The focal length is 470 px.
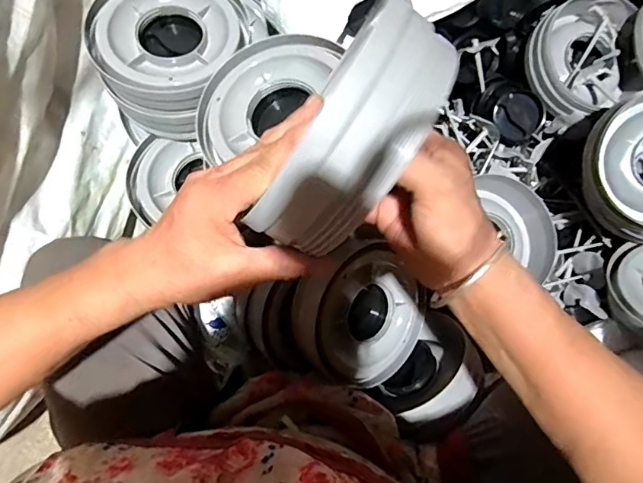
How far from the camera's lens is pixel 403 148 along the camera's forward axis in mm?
226

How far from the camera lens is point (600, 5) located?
1.991 ft

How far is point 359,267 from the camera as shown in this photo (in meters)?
0.484

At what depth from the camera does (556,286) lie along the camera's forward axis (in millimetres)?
594

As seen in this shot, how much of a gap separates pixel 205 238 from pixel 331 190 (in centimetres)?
8.3

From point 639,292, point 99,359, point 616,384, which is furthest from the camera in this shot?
point 639,292

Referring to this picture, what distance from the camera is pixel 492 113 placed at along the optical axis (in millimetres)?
638

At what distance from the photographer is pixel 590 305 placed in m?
0.589

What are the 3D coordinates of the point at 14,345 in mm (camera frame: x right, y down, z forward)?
(-180, 61, 287)

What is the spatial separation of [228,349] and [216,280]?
0.334m

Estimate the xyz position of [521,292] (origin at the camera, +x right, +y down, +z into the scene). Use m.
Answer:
(0.116, 0.030, 0.267)

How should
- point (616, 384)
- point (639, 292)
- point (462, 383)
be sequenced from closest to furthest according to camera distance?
point (616, 384), point (462, 383), point (639, 292)

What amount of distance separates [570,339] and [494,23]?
1.753 feet

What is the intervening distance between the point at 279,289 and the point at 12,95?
33.1 centimetres

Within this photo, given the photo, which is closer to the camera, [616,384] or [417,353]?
[616,384]

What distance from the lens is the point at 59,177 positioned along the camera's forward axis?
1.873 ft

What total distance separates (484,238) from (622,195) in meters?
0.390

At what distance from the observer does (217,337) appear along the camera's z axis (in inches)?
23.72

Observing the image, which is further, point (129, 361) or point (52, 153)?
point (52, 153)

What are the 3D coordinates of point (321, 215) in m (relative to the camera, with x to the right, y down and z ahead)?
(0.000, -0.013, 0.242)

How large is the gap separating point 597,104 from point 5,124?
2.321 ft

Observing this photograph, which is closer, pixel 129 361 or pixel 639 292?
pixel 129 361

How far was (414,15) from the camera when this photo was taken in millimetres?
237
